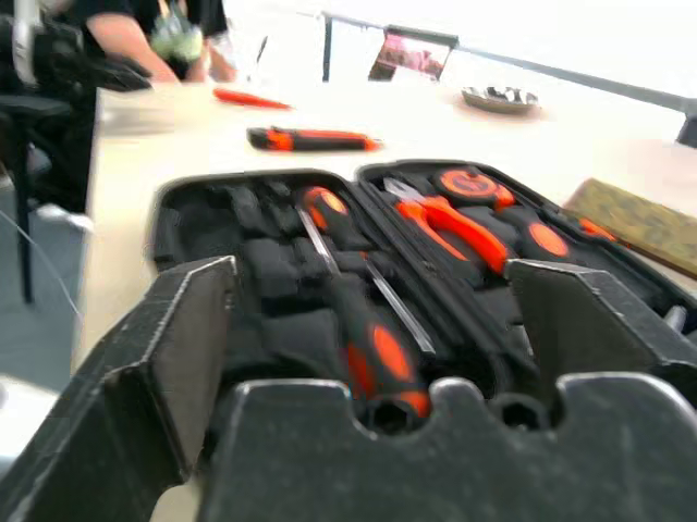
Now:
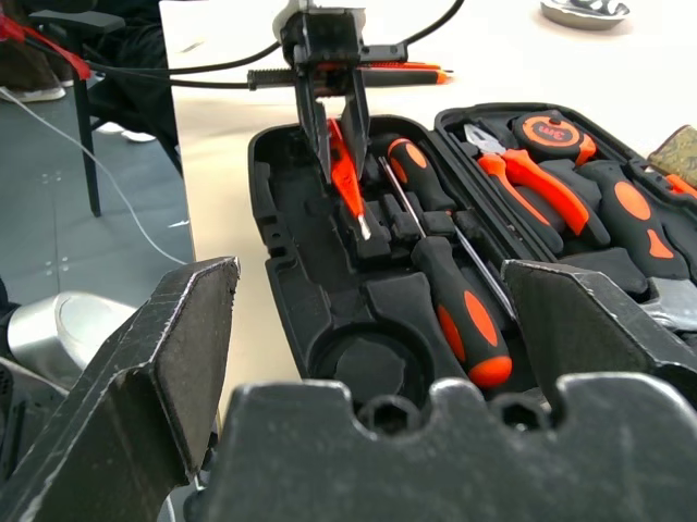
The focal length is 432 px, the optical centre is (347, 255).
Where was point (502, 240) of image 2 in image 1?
[419, 277]
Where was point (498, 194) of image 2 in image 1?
[416, 236]
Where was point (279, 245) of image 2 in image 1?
hidden
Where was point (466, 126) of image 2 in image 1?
[386, 179]
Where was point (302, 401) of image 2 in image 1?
on the gripper
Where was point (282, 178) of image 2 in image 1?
[197, 230]
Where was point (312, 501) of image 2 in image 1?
on the gripper
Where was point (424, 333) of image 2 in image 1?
[327, 371]
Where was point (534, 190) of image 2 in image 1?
[453, 233]
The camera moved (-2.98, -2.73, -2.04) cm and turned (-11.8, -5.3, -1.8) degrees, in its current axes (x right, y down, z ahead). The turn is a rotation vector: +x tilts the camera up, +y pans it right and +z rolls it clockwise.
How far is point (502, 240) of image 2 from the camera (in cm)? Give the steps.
Match in image 1: (419, 277)
Lens distortion: small
Without the rotation = (419, 277) rotated by (11.8, 5.3, 1.8) degrees = (463, 190)
Parallax in y = 190 - 240 = -50 px
Pixels from centre = 190 - 255 = -65 px
Depth = (focal length × move down - pixels from centre × move ahead) / parallax = (432 × (-2.73) - (-65) × (-2.04)) / (-50) = (-1179.36 - 132.6) / (-50) = -1311.96 / (-50) = 26.2 cm
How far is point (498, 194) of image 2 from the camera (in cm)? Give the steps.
Match in image 1: (416, 236)
Lens distortion: small
Without the rotation = (416, 236) rotated by (11.8, 5.3, 1.8) degrees = (463, 146)
Parallax in y = 146 - 194 = -48 px
Pixels from centre = 146 - 255 = -109 px
Depth = (focal length × move down - pixels from centre × move ahead) / parallax = (432 × (-2.73) - (-109) × (-2.04)) / (-48) = (-1179.36 - 222.36) / (-48) = -1401.72 / (-48) = 29.2 cm
